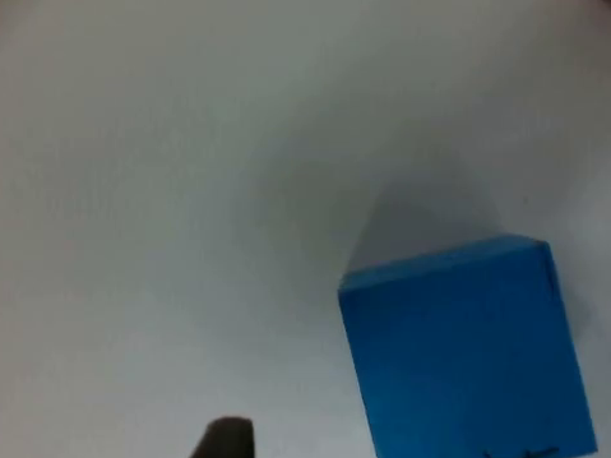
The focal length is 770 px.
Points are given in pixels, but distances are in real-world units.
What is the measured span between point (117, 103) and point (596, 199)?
5.59 inches

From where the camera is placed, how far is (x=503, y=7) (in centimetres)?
22.7

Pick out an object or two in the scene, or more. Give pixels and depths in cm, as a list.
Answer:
- big blue block (466,361): 17.9 cm

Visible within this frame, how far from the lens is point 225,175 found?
0.762ft

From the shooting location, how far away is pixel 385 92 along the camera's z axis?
0.751ft

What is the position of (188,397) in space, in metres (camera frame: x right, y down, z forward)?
(-0.036, 0.051, 0.233)

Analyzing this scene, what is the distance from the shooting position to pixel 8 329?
0.777 feet

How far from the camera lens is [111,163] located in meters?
0.234

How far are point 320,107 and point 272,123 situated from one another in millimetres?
15

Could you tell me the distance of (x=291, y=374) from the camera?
0.758 feet

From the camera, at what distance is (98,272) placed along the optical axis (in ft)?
0.770

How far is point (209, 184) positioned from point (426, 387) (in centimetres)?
9.2

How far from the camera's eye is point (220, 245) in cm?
23.2

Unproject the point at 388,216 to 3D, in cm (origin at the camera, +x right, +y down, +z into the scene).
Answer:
(2.4, -0.4, 22.9)

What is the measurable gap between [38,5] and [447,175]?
13.1 centimetres
